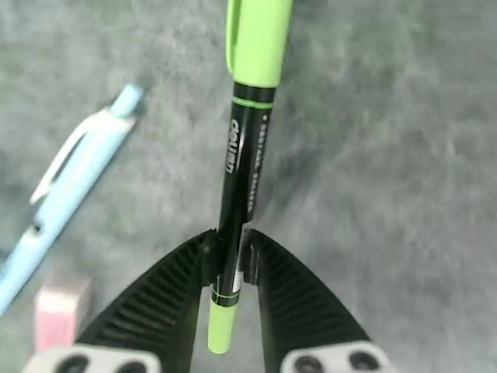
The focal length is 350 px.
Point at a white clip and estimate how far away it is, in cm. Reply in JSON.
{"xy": [68, 147], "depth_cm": 11.6}
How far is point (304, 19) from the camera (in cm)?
9.8
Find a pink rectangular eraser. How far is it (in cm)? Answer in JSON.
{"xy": [57, 315], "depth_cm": 14.4}
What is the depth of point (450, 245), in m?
0.135
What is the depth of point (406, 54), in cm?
10.1
